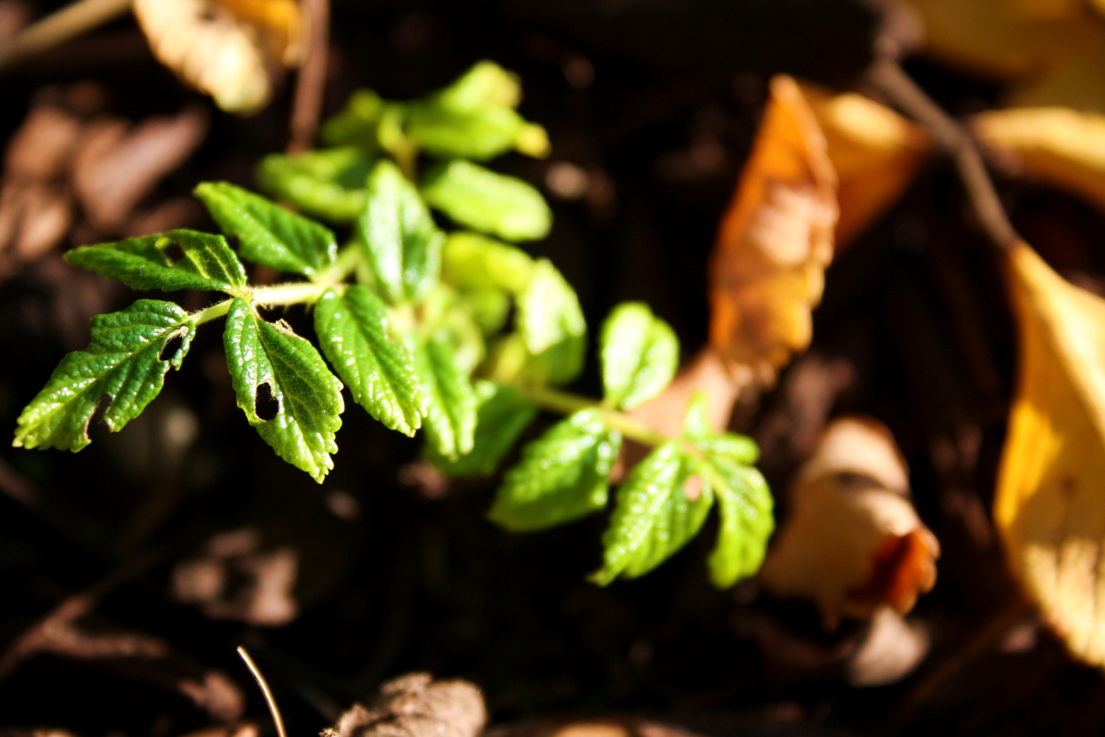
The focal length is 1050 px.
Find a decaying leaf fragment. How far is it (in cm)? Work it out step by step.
Location: (773, 241)
Opposite edges: (749, 383), (796, 84)
Size in the image = sqrt((796 - 749)**2 + (383 - 84)**2) = 303 px
Actual size ~ 4.9 cm
Depth = focal length * actual size / size in the image = 1050 * 4.9 / 303 = 17.0 cm
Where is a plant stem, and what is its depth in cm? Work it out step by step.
Location: (603, 412)
Opposite edges: (520, 385), (674, 439)
Size in the image = sqrt((674 - 520)**2 + (439 - 385)**2) = 163 px
Actual size ~ 2.4 cm
Depth = focal length * actual size / size in the image = 1050 * 2.4 / 163 = 15.5 cm
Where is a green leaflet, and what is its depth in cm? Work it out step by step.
Location: (286, 388)
Opposite edges: (233, 301), (331, 467)
Size in the image = sqrt((331 - 233)**2 + (467 - 301)**2) = 193 px
Actual size ~ 2.2 cm
Depth = focal length * actual size / size in the image = 1050 * 2.2 / 193 = 12.0 cm
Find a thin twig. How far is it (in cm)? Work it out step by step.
Location: (953, 145)
Opposite edges: (884, 59), (1017, 240)
Size in the image = sqrt((1017 - 884)**2 + (240 - 59)**2) = 225 px
Actual size ~ 4.2 cm
Depth = focal length * actual size / size in the image = 1050 * 4.2 / 225 = 19.6 cm
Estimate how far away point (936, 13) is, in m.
0.208
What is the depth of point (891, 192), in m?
0.195
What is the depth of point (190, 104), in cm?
19.7
